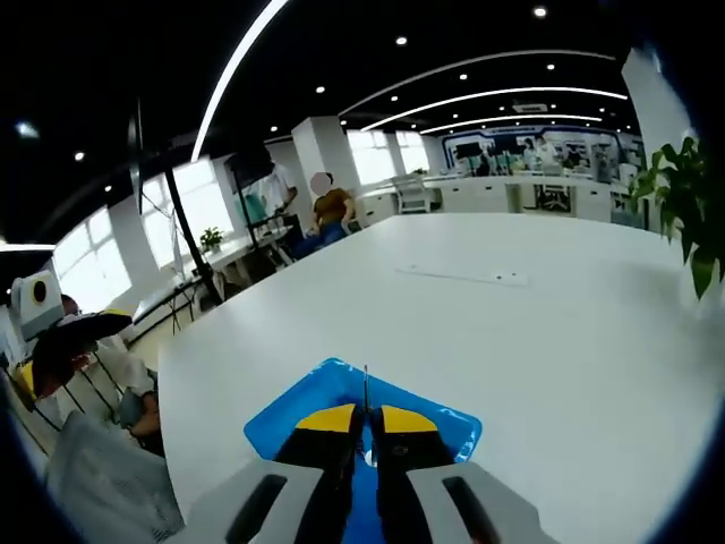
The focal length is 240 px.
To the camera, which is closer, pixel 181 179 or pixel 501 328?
pixel 501 328

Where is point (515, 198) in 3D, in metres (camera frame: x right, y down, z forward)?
(1.763, -1.067, 2.261)

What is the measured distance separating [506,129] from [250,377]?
21.989ft

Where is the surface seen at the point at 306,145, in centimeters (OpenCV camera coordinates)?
(-103.4, -252.6, 355.9)

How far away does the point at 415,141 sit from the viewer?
5.459m

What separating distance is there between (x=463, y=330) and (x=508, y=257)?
0.273 meters

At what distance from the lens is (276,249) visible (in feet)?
7.179

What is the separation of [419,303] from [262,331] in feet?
1.005

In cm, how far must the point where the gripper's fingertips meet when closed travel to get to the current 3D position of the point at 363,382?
9.1

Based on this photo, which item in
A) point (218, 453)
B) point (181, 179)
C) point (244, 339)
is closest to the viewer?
point (218, 453)

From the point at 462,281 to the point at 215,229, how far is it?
10.822 ft

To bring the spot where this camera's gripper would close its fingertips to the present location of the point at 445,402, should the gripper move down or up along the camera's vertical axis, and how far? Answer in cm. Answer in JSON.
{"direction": "down", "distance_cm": 5.3}

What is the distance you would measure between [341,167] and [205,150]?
2.565 metres

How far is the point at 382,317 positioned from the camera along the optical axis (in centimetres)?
38.7

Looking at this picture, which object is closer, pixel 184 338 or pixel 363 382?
pixel 363 382

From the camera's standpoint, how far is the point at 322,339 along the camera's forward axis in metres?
0.374

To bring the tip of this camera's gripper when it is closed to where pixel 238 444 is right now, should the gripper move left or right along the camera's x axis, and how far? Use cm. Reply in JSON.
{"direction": "left", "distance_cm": 15.2}

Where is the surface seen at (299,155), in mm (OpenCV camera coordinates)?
(-1210, -2462, 3791)

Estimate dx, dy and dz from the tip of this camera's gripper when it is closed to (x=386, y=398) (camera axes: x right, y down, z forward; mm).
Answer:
(15, 34, 70)

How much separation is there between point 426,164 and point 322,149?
3407mm

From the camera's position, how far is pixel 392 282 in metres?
0.493

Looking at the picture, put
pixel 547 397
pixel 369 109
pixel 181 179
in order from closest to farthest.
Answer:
pixel 547 397, pixel 181 179, pixel 369 109

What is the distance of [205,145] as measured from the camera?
2.872 m

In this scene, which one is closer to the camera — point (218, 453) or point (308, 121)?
point (218, 453)

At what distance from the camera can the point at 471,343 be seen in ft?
0.915

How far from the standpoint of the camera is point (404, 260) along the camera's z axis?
0.592 metres

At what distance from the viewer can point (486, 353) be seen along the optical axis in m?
0.257
